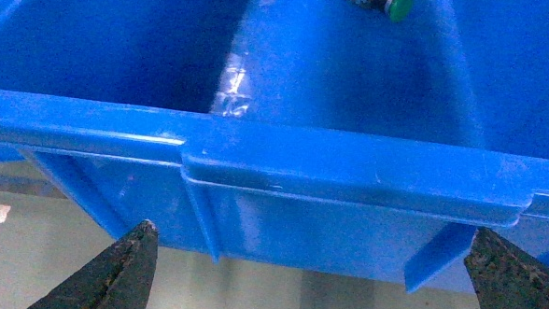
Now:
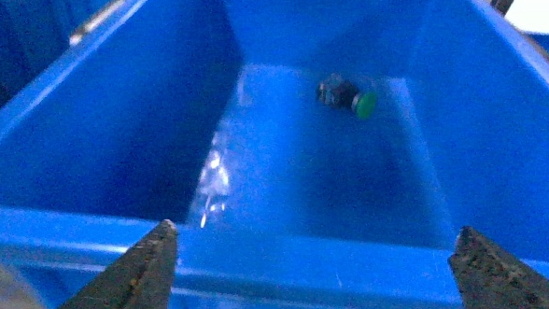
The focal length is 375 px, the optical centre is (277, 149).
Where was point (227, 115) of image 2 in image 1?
[248, 14]
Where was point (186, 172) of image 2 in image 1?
[205, 73]
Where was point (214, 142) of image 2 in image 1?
[235, 43]
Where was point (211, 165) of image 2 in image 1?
[232, 68]
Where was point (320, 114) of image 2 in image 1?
[350, 15]
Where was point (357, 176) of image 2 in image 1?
[385, 84]
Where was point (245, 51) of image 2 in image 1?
out of view
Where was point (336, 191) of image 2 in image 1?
[363, 99]
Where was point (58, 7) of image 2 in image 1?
out of view
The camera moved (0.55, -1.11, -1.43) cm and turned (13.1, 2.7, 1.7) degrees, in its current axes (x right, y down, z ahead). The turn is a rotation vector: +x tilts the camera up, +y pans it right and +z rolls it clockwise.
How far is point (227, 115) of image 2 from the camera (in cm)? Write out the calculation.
Match in image 1: (248, 14)
Lens distortion: small
Corrected for the turn = (248, 14) rotated by (-13.1, -2.7, -1.7) degrees = (229, 106)
Disparity in y = 106 - 115 = -9 px, too small to triangulate
Depth ≈ 49.4 cm
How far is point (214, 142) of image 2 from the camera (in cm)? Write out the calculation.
Match in image 1: (235, 43)
Lens distortion: small
Corrected for the turn = (235, 43) rotated by (-13.1, -2.7, -1.7) degrees = (217, 133)
Disparity in y = 133 - 142 = -9 px, too small to triangulate
Depth ≈ 45.1 cm
